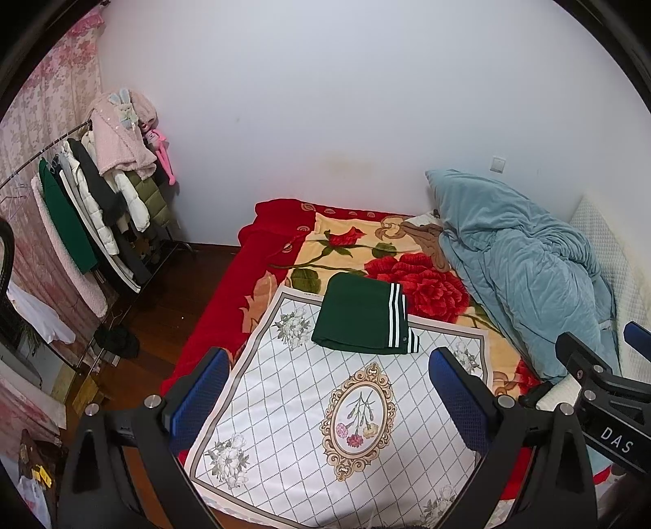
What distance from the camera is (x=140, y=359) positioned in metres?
1.167

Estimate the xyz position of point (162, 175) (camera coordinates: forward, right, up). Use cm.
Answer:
(127.2, -110.0, 66.4)

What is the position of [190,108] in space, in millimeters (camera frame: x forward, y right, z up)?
(1041, -813, 990)

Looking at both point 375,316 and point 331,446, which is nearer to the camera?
point 331,446

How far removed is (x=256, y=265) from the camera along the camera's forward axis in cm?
107.4

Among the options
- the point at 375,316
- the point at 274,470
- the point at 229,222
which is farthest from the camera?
the point at 229,222

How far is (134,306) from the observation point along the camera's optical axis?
4.690 feet

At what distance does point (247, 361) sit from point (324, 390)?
277mm

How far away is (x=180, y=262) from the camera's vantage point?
5.708 ft

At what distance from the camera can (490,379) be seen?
0.686 meters

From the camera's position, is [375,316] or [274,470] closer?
[274,470]

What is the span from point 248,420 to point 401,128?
137.2cm

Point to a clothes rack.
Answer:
(102, 204)

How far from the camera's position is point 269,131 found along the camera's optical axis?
1.142 m

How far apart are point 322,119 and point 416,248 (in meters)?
0.809

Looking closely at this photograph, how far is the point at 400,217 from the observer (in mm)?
1344

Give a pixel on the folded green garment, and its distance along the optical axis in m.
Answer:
(358,313), 0.859 m

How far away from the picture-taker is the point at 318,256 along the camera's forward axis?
113.2 centimetres

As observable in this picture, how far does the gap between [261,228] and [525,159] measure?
1528 mm

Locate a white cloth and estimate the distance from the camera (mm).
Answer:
(293,411), 658 mm
